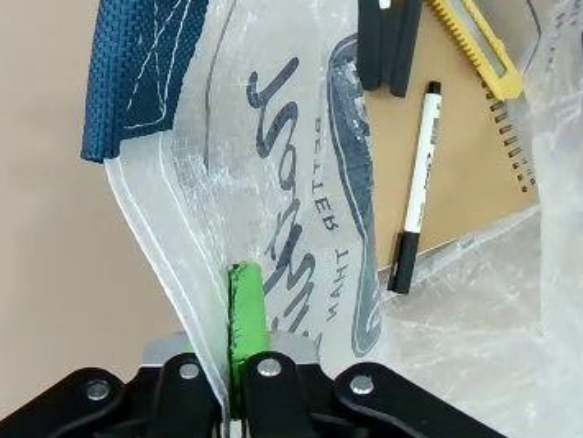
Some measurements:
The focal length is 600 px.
1. I want to know how far the pen at (414,191) is from the camera. Give it in millimetres. Reply in plain English.
365 millimetres, roughly.
2. Tell me the distance from the viewpoint to the flat brown pack at (468,156). Give it in millimetres. Reply in plain English.
It's 380 millimetres away.
3. is the camera less than 200 millimetres away from the spot at (0,191)
(yes/no)
no
4. I wonder if the spot at (270,355) is further away from the camera than the spot at (439,251). (yes/no)
no
5. How much distance separates the camera from the spot at (422,282)? Give it in millimetres. Reply in plain English.
383 millimetres.
6. The spot at (127,179) — depth? Give it in millimetres. Reply in plain English.
The depth is 107 millimetres.
7. Now find how far the pen at (414,191) is from the flat brown pack at (468,156). Give it in millimetres. Reply in plain English.
I'd say 49 millimetres.
